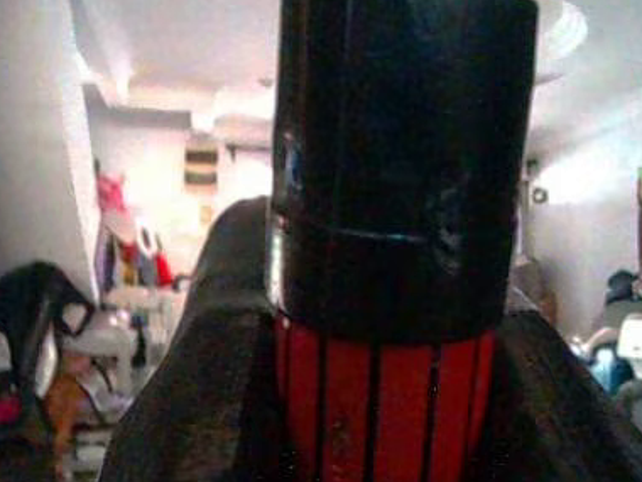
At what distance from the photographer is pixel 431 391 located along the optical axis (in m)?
0.058

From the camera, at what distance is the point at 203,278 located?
0.078m

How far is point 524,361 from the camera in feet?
0.221

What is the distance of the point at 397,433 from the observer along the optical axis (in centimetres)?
5.9

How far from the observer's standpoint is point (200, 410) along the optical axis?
5.8 cm

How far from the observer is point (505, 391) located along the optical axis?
65mm

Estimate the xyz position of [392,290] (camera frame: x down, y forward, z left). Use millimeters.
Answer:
(4, 56, -6)

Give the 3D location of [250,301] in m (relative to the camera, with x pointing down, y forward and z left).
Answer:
(0.006, 0.070, 0.007)

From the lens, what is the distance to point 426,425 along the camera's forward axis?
59mm

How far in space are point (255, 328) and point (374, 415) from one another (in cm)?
1.5

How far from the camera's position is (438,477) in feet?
0.200

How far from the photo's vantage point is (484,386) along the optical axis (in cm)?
6.2

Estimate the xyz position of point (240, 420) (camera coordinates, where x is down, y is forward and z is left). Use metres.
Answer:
(0.015, 0.057, 0.007)
